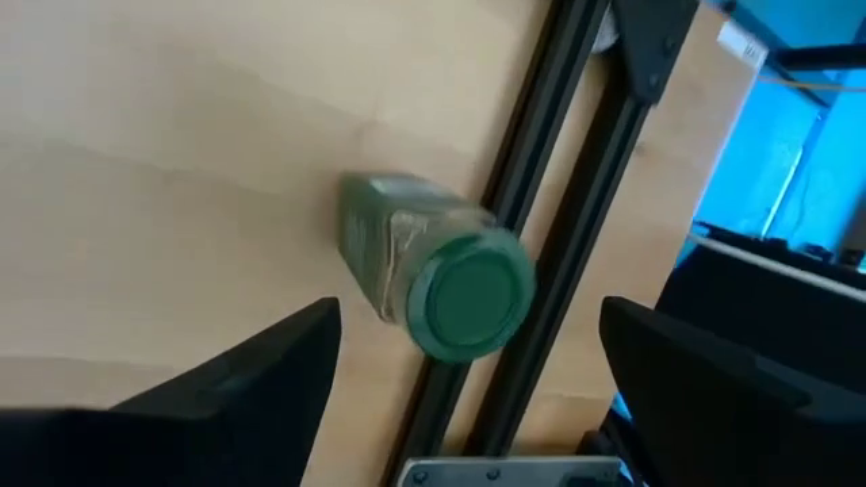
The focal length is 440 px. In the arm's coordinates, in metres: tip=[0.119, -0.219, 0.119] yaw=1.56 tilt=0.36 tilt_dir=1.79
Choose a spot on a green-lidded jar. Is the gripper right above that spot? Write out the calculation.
Green-lidded jar: at (440, 265)
Spot straight below the gripper: (437, 280)
Error right in the picture: about 0.001 m
Error up in the picture: about 0.004 m
Picture right, in the arm's axes = (cos(yaw), sin(yaw)) = (cos(1.56), sin(1.56)) = (0.011, 1.000)
Picture up, in the arm's axes = (-sin(yaw), cos(yaw)) = (-1.000, 0.011)
Move = error right * picture right + error up * picture up = 0.001 * (0.011, 1.000) + 0.004 * (-1.000, 0.011) = (-0.004, 0.001) m
New position = tip + move = (0.119, -0.219) + (-0.004, 0.001) = (0.115, -0.218) m
Length of the move = sqrt((-0.004)^2 + 0.001^2) = 0.004 m
Lined up (within 0.02 m)? 0.004 < 0.02, so yes
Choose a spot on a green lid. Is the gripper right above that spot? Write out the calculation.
Green lid: at (474, 283)
Spot straight below the gripper: (437, 280)
Error right in the picture: about 0.012 m
Error up in the picture: about -0.003 m
Picture right, in the arm's axes = (cos(yaw), sin(yaw)) = (cos(1.56), sin(1.56)) = (0.011, 1.000)
Picture up, in the arm's axes = (-sin(yaw), cos(yaw)) = (-1.000, 0.011)
Move = error right * picture right + error up * picture up = 0.012 * (0.011, 1.000) + (-0.003) * (-1.000, 0.011) = (0.003, 0.012) m
New position = tip + move = (0.119, -0.219) + (0.003, 0.012) = (0.122, -0.207) m
Length of the move = sqrt(0.003^2 + 0.012^2) = 0.012 m
Lined up (within 0.02 m)? 0.012 < 0.02, so yes
